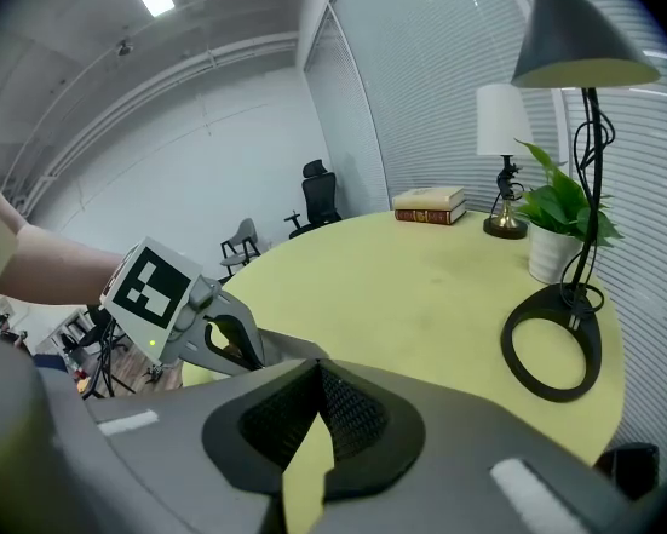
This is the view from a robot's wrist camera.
For this image, determine the depth of the spot at (184, 207).
A) 17.9 ft B) 6.5 ft C) 10.7 ft
B
Distance, the spot at (308, 154) to the spot at (418, 230)?
A) 15.8 ft B) 10.4 ft C) 23.9 ft D) 6.9 ft
D
Estimate how far from the lens the spot at (338, 224) is.
A) 1.6 ft B) 2.8 ft
B
Q: distance between the spot at (249, 412) and the spot at (188, 218)?
A) 35.8 ft B) 9.4 ft C) 18.3 ft
B
Tell me if the spot at (188, 218) is nearer to the camera than 4 ft.
A) Yes B) No
B
Could you estimate how far the spot at (308, 154) is from the camera?
A) 6.9 ft B) 1.4 ft C) 0.6 ft D) 3.1 ft
A
Tell me the distance from the viewpoint to the spot at (206, 161).
A) 6.1 ft B) 4.0 ft C) 1.7 ft D) 2.6 ft
A
